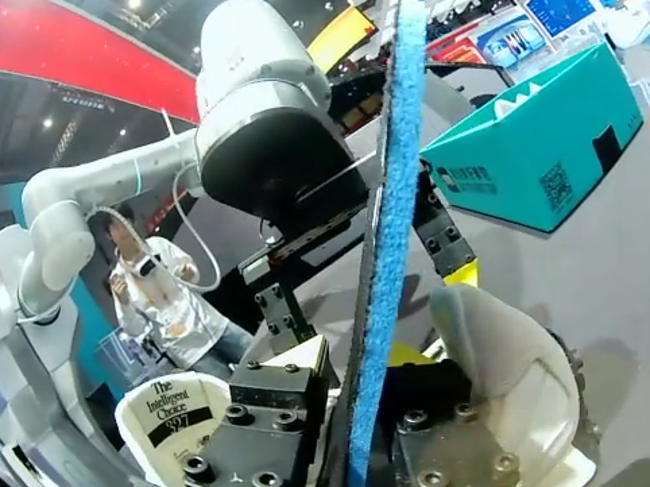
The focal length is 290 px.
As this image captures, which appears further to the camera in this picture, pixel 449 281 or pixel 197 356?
pixel 197 356

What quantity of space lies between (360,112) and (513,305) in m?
2.674

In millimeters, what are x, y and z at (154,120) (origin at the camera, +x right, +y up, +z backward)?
(-3719, 2555, -4936)

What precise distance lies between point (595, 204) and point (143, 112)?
6784mm

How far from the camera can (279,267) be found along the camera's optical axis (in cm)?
18.6

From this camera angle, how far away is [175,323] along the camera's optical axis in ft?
3.950

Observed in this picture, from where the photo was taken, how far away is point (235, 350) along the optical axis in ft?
4.340

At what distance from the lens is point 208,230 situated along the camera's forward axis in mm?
2738

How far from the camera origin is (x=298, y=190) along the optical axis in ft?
0.533

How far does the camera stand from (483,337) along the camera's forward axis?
8.0cm

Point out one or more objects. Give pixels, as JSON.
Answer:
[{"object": "insole", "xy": [391, 166]}]

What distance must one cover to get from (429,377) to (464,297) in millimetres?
31

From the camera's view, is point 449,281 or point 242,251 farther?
point 242,251

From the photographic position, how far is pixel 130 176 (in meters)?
0.477

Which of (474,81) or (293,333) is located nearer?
(293,333)

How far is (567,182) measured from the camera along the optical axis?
23.0 centimetres

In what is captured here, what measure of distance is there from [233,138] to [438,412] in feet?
0.408

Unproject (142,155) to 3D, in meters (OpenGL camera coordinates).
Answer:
(-0.396, 0.181, -0.502)
